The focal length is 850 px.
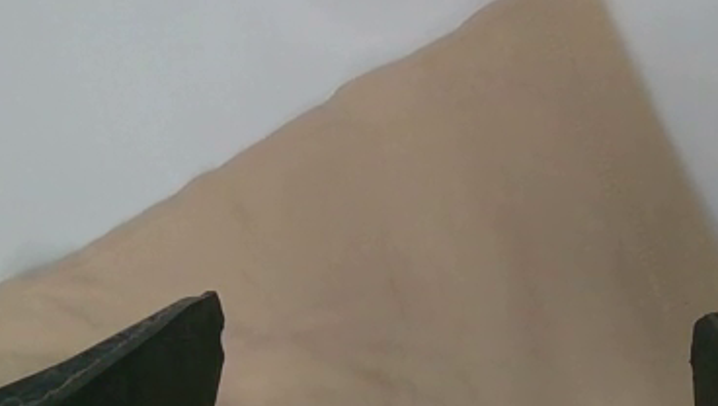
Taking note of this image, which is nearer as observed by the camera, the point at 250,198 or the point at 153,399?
the point at 153,399

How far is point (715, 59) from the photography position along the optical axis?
24.9 centimetres

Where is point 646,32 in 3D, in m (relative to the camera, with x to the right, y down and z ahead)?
(0.092, -0.054, 0.261)

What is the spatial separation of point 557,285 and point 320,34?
0.434ft

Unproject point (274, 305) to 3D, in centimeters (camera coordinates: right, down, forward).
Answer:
(-3.1, 3.9, 32.5)

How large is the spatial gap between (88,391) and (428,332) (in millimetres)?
196

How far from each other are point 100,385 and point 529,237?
189mm

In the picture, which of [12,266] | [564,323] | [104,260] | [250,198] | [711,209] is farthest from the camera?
[12,266]

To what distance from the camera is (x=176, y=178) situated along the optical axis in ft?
1.167

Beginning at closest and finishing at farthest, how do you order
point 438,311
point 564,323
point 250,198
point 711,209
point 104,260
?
point 711,209 → point 564,323 → point 438,311 → point 250,198 → point 104,260

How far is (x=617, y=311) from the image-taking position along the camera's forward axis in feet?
0.844

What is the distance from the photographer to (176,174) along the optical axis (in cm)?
35.6

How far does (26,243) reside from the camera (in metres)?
0.398

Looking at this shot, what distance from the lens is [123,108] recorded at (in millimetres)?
374

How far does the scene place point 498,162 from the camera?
28.3 cm

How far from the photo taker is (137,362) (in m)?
0.118

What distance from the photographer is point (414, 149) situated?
0.300m

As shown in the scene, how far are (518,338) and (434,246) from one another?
4.4 centimetres

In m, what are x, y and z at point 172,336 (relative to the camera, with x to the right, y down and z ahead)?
(-0.028, 0.020, 0.131)

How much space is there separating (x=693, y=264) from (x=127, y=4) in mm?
260

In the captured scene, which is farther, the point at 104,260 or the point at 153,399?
the point at 104,260

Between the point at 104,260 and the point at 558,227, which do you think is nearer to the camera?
the point at 558,227

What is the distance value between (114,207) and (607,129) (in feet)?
0.700
